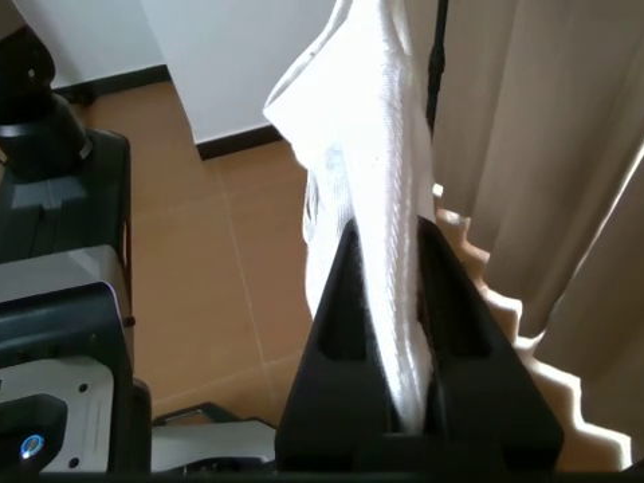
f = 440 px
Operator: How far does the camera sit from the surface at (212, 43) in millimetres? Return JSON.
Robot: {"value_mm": 1722}
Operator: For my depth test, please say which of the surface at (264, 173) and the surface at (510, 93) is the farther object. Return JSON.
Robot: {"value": "surface at (264, 173)"}
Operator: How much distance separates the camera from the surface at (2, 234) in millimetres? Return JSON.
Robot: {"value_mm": 484}
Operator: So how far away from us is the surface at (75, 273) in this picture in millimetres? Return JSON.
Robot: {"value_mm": 447}
